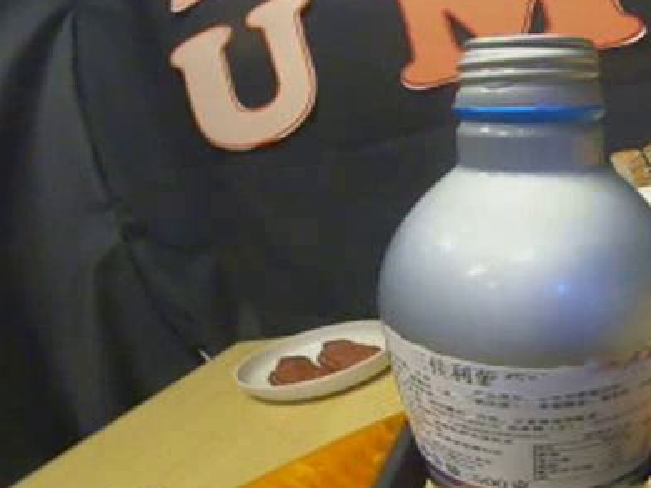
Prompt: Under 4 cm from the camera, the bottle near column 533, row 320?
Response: No.

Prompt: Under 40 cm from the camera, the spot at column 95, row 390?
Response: No.

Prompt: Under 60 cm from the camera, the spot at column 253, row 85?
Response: No.

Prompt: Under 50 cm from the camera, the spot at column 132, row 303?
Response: No.

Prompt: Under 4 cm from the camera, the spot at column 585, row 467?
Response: No.

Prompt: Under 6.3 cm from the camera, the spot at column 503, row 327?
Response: No.

